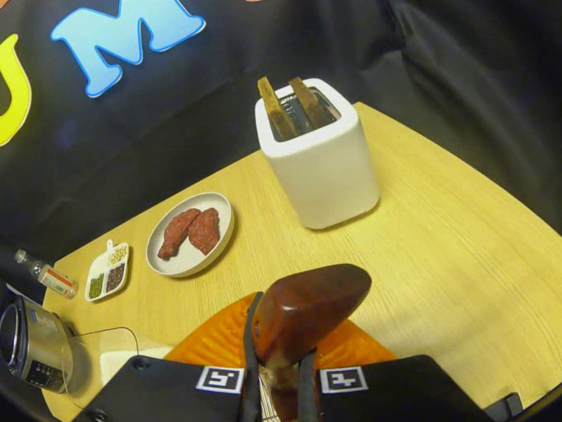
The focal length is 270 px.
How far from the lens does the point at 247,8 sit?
1.597ft

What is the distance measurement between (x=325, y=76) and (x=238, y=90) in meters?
0.268

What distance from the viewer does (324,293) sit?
0.252 feet

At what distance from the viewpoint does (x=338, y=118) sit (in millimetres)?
298

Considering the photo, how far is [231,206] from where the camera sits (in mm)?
529

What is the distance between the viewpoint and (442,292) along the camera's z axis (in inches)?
9.86

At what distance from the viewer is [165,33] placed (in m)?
0.464

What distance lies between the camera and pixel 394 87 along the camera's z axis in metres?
0.683

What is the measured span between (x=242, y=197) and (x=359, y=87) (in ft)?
1.805

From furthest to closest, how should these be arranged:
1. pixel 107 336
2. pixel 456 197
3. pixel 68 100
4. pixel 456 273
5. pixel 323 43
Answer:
1. pixel 323 43
2. pixel 68 100
3. pixel 107 336
4. pixel 456 197
5. pixel 456 273

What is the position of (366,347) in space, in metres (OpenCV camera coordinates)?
(0.034, 0.064, 0.091)

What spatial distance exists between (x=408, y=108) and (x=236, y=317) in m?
0.845

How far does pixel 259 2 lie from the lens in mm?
484

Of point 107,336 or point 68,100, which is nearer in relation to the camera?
point 107,336

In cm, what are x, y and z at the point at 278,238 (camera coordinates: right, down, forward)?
(-0.3, 5.1, 41.9)

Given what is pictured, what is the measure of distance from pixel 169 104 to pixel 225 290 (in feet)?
1.740

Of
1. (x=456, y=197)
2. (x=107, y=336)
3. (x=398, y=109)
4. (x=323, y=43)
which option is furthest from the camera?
(x=398, y=109)

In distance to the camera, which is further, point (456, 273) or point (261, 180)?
point (261, 180)

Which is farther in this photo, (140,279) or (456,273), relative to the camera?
(140,279)

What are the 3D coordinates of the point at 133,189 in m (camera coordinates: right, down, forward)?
(-0.432, -0.061, 0.689)

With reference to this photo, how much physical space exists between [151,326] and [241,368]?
0.405 metres

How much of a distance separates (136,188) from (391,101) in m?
0.835

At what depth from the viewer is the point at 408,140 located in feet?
1.441
